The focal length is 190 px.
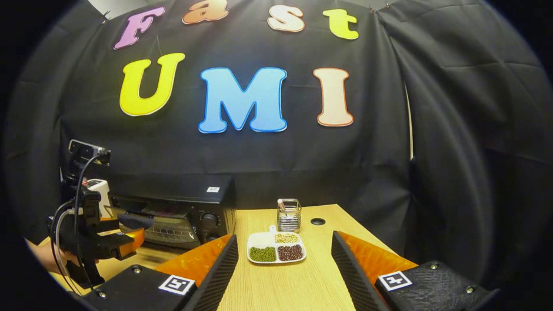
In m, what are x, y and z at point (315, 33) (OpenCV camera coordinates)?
(0.161, -0.601, 0.637)

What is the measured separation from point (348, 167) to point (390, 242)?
0.529 meters

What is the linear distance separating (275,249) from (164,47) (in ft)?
3.136

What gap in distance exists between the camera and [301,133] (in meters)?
0.686

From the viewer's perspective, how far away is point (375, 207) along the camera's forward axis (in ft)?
2.455

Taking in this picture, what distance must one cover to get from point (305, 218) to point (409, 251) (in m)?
0.640

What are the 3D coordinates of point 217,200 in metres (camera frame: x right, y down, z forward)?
(-0.134, 0.115, 0.403)

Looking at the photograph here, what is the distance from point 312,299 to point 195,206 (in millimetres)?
341

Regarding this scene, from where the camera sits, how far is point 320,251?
440 mm

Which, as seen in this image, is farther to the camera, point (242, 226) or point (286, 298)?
point (242, 226)

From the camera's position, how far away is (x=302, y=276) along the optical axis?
1.128ft

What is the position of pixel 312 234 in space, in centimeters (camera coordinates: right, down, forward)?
(11.3, 28.2, 53.8)

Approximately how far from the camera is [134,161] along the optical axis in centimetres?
62.9

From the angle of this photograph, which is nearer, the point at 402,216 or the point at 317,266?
the point at 317,266

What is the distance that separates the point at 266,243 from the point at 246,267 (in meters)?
0.114

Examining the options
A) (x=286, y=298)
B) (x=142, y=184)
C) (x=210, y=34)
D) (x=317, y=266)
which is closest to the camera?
(x=286, y=298)

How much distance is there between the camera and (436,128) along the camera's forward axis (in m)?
0.557

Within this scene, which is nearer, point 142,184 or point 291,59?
point 142,184

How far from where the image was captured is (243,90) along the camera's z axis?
0.638m

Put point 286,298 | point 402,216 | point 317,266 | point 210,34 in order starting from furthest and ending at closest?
point 402,216, point 210,34, point 317,266, point 286,298

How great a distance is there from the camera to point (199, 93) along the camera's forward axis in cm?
62.1

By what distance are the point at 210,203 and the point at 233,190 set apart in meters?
0.200

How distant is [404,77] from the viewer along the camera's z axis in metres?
0.668
